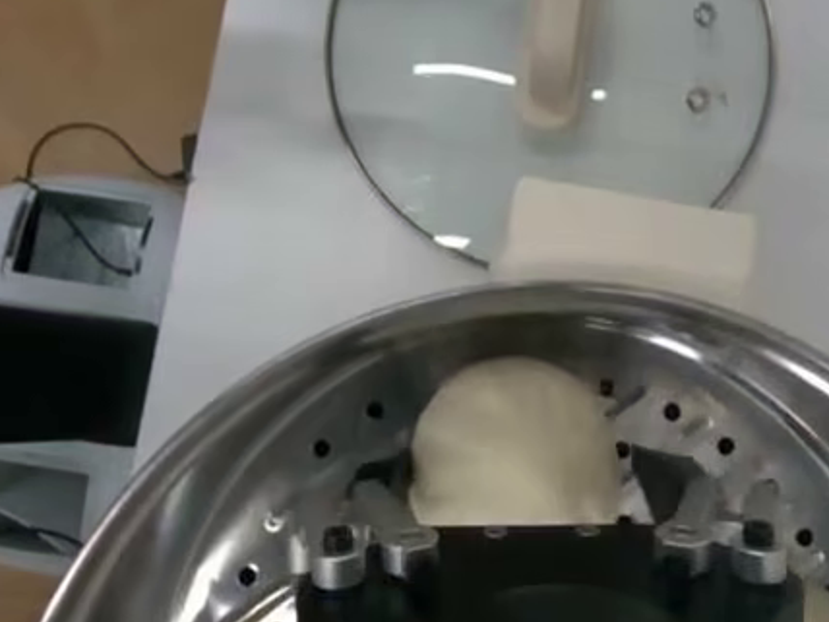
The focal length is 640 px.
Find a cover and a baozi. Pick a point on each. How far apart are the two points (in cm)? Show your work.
Cover: pixel (551, 86), depth ~ 36.0 cm
Baozi: pixel (512, 440), depth ~ 22.8 cm
Difference across the image ~ 17.7 cm
Depth difference = 36.0 - 22.8 = 13.2 cm
Distance = sqrt(difference across the image**2 + depth difference**2) = sqrt(17.7**2 + 13.2**2) = 22.1 cm
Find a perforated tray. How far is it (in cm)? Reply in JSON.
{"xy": [262, 531], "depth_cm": 24.4}
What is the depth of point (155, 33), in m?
1.16
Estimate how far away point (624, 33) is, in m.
0.40
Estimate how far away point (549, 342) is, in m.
0.24
